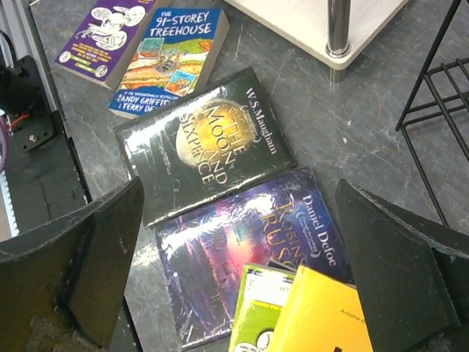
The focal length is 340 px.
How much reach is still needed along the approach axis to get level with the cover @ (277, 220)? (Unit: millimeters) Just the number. 115
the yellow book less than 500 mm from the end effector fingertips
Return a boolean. true
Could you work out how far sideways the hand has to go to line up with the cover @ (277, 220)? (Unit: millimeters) right: 43
